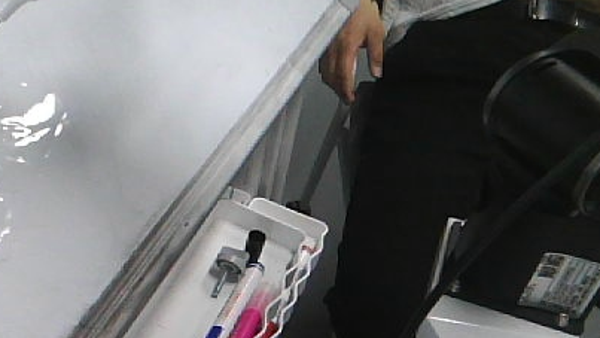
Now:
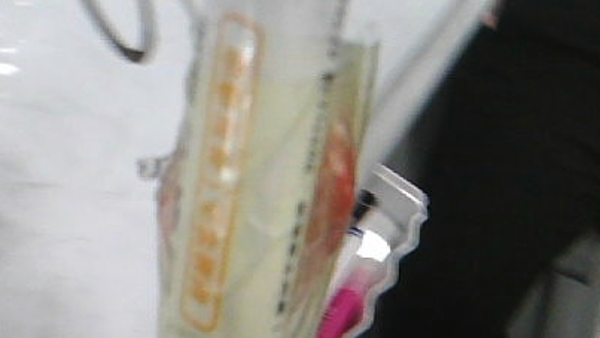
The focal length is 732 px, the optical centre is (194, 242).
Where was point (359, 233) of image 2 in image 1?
[260, 265]
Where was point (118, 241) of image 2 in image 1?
[6, 289]
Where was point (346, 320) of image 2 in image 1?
[250, 331]
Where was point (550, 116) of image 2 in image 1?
[442, 138]
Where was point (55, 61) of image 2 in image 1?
out of view
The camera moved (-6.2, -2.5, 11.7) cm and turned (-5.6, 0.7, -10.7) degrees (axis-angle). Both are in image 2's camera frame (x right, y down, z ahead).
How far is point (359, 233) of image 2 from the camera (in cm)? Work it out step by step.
In image 1: (260, 265)
Lens distortion: small
Without the rotation = (260, 265) rotated by (5.6, -0.7, 10.7) degrees = (252, 205)
Parallax in x = 252 − 359 = -107 px
Pixels from centre = 252 − 194 = 58 px
Depth = (focal length × move right − pixels from centre × move ahead) / parallax = (732 × (-6.2) − 58 × 11.7) / (-107) = (-4538.4 − 678.6) / (-107) = -5217 / (-107) = 48.8 cm
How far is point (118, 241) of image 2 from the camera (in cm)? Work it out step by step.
In image 1: (6, 289)
Lens distortion: small
Without the rotation = (6, 289) rotated by (5.6, -0.7, 10.7) degrees = (-2, 181)
Parallax in x = -2 − 118 = -120 px
Pixels from centre = -2 − 194 = -196 px
Depth = (focal length × move right − pixels from centre × move ahead) / parallax = (732 × (-6.2) − (-196) × 11.7) / (-120) = (-4538.4 − (-2293.2)) / (-120) = -2245.2 / (-120) = 18.7 cm
